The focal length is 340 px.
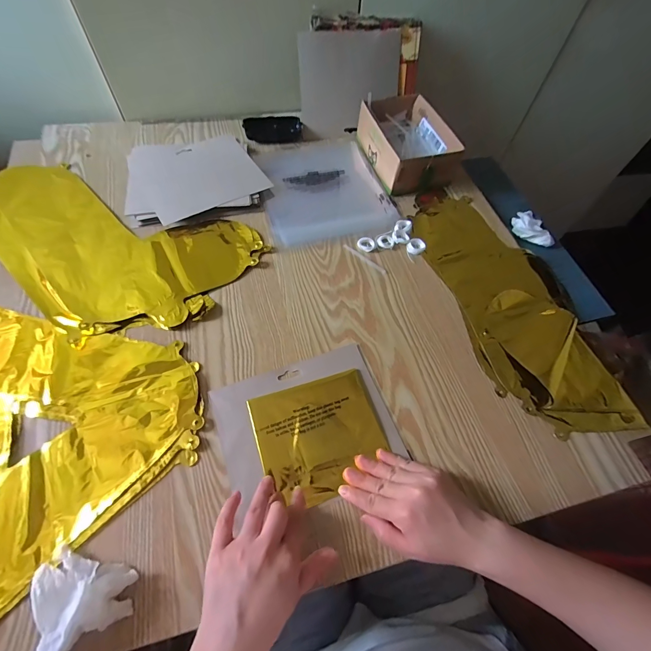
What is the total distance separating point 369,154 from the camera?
0.660 metres

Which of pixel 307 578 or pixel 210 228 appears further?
pixel 210 228

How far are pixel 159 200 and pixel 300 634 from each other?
2.141 ft

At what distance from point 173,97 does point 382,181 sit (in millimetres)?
469

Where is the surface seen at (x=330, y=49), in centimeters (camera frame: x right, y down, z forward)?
(0.9, -51.0, 63.5)

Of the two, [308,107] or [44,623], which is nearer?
[44,623]

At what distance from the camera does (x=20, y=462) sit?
362 millimetres

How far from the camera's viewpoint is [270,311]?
48.1cm

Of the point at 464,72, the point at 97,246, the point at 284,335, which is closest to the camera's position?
the point at 284,335

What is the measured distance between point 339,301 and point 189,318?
0.208 meters

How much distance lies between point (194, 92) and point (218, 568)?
82.9 cm

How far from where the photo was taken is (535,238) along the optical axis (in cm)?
59.9

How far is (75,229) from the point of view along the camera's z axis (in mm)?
534

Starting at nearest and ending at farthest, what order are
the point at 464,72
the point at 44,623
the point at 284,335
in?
1. the point at 44,623
2. the point at 284,335
3. the point at 464,72

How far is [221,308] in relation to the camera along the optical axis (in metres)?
0.480

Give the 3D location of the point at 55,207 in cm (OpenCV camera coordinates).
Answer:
(-43.2, -18.8, 55.1)

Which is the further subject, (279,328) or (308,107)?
(308,107)

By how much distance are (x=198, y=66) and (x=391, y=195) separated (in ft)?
1.565

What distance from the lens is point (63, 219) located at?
54.1 centimetres

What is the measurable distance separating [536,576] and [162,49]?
0.963m

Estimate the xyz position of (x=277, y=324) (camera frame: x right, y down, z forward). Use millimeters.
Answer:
(-66, -2, 471)

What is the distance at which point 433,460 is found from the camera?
391mm

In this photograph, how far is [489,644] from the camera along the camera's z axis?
1.326 feet
